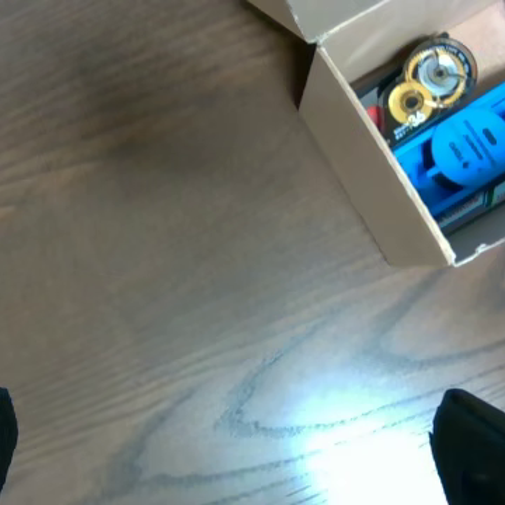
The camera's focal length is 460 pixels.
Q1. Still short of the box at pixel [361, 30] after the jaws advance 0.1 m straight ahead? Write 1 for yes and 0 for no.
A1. 1

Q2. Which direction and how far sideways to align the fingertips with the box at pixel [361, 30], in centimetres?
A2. Just about 7.8 cm to the right.

